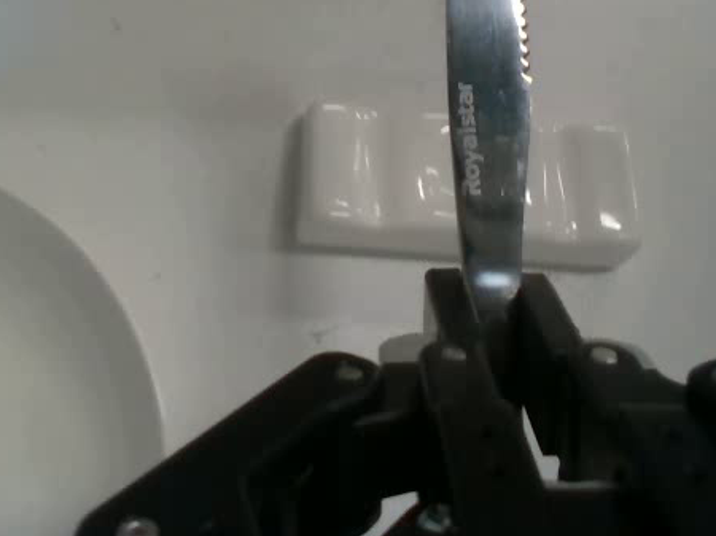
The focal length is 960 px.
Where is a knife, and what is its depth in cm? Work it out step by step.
Location: (484, 73)
Opposite edges: (447, 74), (526, 72)
Size in the image = sqrt((526 - 447)**2 + (74 - 72)**2) = 79 px
Actual size ~ 1.4 cm
Distance from the camera = focal length * actual size / size in the image = 960 * 1.4 / 79 = 17.0 cm
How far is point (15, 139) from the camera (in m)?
0.30
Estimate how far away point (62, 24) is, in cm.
31.2
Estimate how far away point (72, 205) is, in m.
0.29
